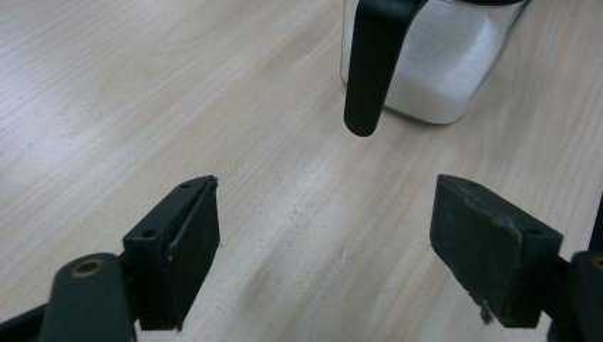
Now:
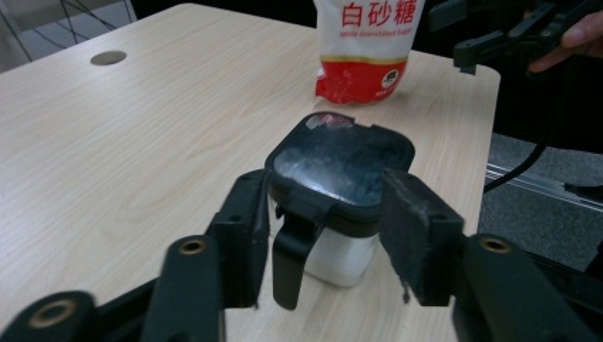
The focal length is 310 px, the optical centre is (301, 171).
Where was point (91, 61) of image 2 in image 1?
out of view
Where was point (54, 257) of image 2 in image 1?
[88, 86]
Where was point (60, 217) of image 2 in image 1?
[93, 50]
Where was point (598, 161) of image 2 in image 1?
out of view
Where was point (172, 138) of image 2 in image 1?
out of view
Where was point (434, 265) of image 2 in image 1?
on the gripper
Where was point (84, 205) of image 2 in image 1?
[118, 40]
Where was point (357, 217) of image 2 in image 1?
out of view
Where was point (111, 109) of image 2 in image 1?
out of view
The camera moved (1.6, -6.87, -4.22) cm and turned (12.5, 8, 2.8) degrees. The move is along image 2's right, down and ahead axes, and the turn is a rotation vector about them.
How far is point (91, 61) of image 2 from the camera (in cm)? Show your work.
In image 1: out of view, so can't triangulate
Depth ≈ 43.4 cm
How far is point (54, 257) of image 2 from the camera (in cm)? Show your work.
In image 1: (88, 86)
Lens distortion: small
Without the rotation = (88, 86) rotated by (-12.5, -8, -2.8) degrees = (23, 162)
Parallax in y = 162 - 257 = -95 px
Pixels from centre = 162 - 171 = -9 px
Depth = (focal length · move down - pixels from centre · move ahead) / parallax = (310 · (-6.87) - (-9) · (-4.22)) / (-95) = (-2129.7 - 37.98) / (-95) = -2167.68 / (-95) = 22.8 cm
